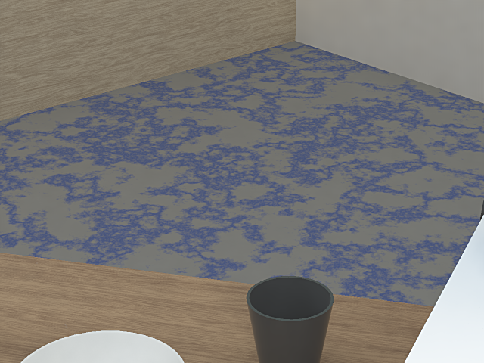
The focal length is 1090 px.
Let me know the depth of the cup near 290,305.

I'd estimate 110.7 centimeters.

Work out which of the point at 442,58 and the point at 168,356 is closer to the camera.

Closer: the point at 168,356

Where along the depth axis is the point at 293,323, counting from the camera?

Roughly 102.6 centimeters.

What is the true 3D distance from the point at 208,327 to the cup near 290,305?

Roughly 10.5 centimeters in a straight line.

